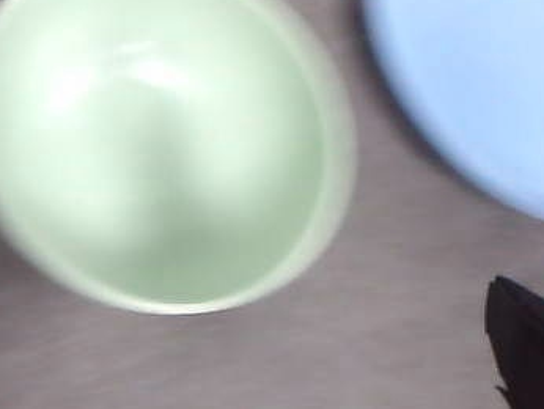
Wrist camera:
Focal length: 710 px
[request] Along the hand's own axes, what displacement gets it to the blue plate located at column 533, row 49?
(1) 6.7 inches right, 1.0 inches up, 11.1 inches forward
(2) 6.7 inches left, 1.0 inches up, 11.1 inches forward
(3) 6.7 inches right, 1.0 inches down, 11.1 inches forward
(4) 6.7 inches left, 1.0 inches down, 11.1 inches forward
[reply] (3) 6.7 inches right, 1.0 inches down, 11.1 inches forward
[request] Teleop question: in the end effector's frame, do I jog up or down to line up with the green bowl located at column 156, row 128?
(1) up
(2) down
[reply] (2) down
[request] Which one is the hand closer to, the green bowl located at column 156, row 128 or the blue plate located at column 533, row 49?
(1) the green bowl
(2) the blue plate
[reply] (1) the green bowl
